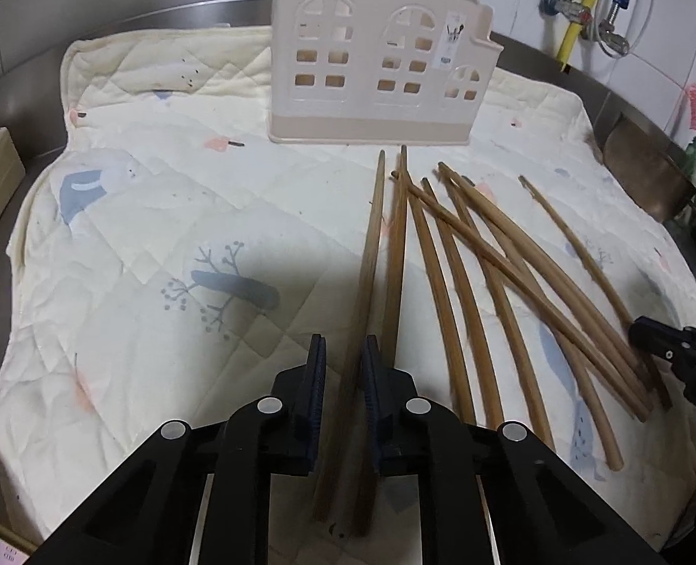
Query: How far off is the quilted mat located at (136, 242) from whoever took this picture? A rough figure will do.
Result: 14 centimeters
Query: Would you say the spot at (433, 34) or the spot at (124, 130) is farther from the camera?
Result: the spot at (124, 130)
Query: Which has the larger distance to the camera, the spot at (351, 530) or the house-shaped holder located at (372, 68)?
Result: the house-shaped holder located at (372, 68)
